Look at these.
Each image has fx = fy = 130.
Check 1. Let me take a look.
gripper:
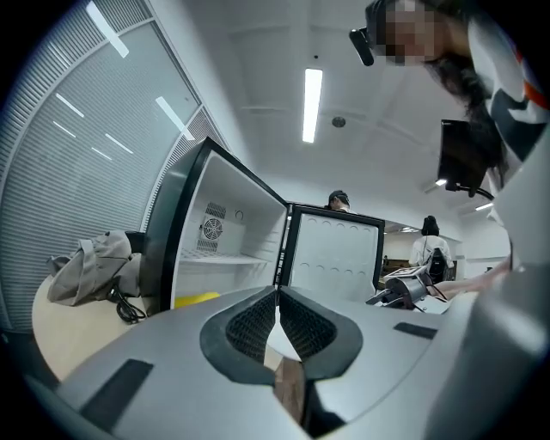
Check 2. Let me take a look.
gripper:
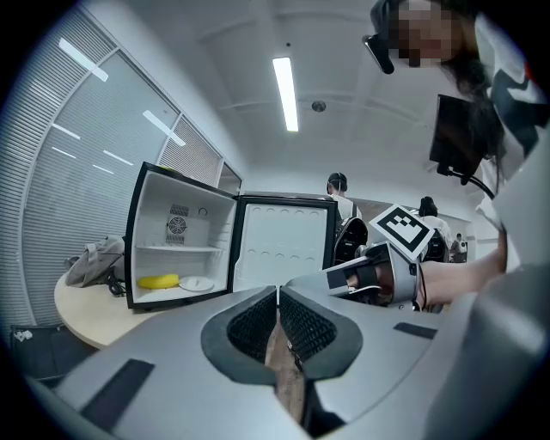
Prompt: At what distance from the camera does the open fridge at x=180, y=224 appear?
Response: 21 inches

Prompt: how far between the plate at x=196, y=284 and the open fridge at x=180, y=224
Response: 11 inches

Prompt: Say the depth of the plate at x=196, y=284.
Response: 18 inches

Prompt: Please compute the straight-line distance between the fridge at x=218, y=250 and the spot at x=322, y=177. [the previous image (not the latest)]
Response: 115 inches

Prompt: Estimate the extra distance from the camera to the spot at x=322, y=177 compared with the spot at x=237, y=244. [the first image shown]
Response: 89 inches

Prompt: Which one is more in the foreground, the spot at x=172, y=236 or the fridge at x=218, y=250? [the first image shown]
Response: the spot at x=172, y=236

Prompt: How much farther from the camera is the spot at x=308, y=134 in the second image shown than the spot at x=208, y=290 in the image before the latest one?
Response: 86 inches

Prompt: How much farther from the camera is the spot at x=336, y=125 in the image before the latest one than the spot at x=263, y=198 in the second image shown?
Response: 38 inches

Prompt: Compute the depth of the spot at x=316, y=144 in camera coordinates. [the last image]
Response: 109 inches

